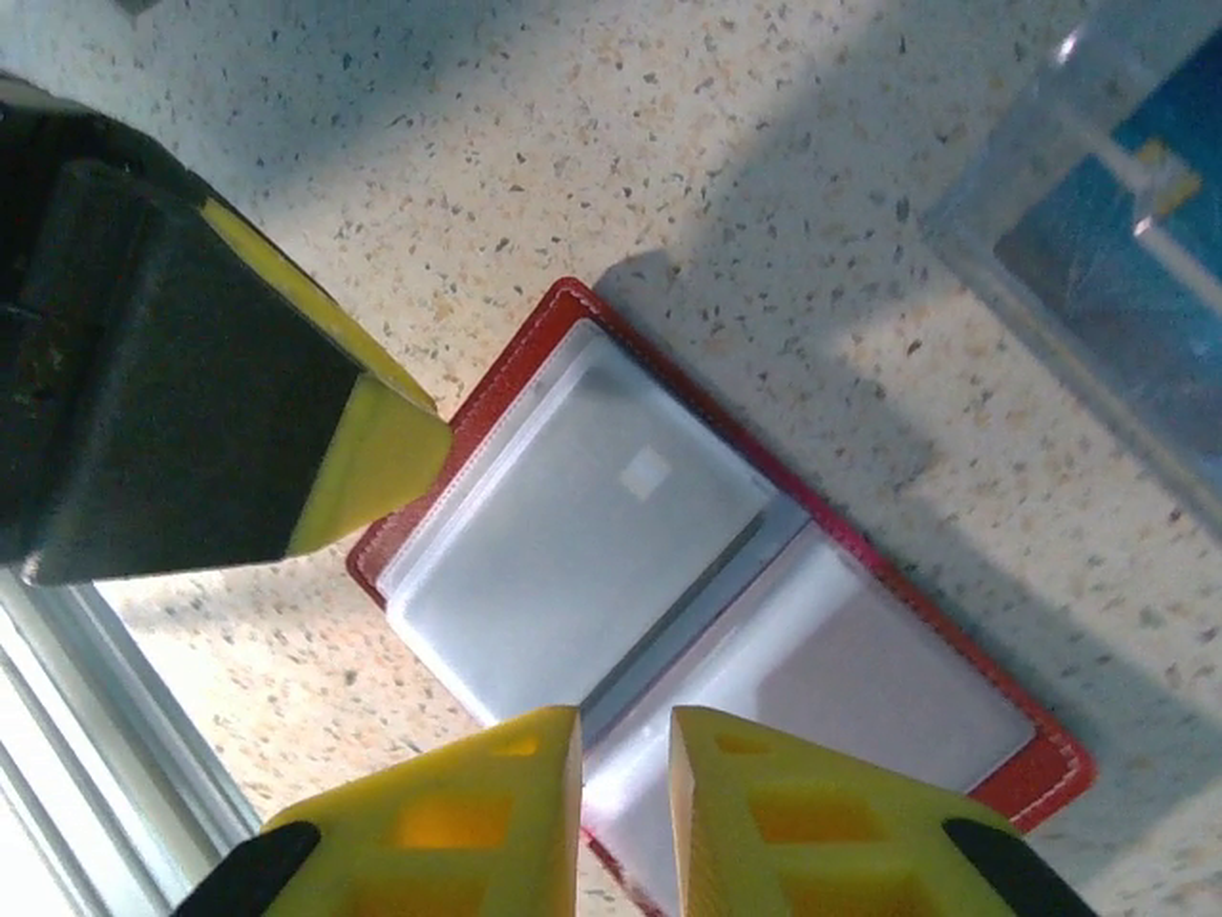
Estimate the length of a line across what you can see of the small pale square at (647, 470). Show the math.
Actual size: about 1.1 cm
Endpoints: (630, 490), (661, 454)
Size in pixels = sqrt((661 - 630)^2 + (490 - 454)^2) = 48 px
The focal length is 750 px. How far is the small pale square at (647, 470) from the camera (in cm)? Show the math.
Distance from the camera = focal length * actual size / size in pixels = 750 * 1.1 / 48 = 17.2 cm
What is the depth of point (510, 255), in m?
0.19
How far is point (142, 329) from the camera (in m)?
0.10
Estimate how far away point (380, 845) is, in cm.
6.2
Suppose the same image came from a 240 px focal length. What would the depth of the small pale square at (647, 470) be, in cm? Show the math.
Distance from the camera = focal length * actual size / size in pixels = 240 * 1.1 / 48 = 5.5 cm
